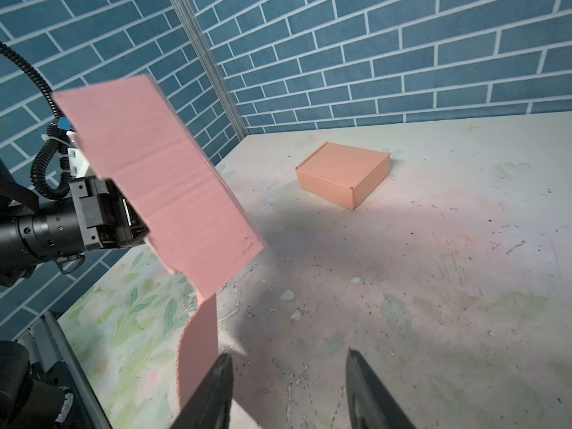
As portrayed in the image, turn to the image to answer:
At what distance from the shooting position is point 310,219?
1.513 feet

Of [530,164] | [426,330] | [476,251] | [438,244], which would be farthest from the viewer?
[530,164]

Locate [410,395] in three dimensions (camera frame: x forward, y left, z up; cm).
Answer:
(23.3, -12.0, -16.4)

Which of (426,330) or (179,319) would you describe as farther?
(179,319)

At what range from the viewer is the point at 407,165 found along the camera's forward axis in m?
0.47

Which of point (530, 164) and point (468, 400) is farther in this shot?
point (530, 164)

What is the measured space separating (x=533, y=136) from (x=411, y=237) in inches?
10.82

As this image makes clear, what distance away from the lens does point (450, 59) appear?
19.11 inches

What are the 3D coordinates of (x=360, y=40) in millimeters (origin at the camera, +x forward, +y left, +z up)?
(547, -161, 352)

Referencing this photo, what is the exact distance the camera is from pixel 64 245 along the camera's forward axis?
0.25 metres

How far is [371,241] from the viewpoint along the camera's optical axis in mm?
377

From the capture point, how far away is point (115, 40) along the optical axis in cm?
61.9

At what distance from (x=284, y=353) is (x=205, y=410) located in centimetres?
26.6

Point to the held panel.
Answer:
(156, 176)

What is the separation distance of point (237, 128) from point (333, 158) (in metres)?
0.55

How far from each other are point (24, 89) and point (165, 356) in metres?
0.58

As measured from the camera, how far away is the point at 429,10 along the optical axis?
457mm

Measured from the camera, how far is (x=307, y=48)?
2.045ft
